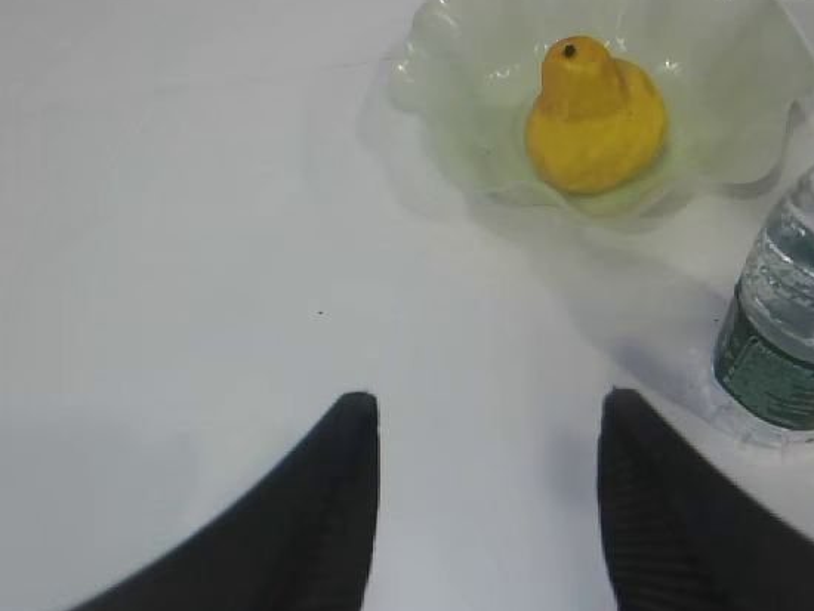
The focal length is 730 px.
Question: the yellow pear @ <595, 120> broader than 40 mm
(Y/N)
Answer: Y

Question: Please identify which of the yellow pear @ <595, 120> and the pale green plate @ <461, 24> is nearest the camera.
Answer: yellow pear

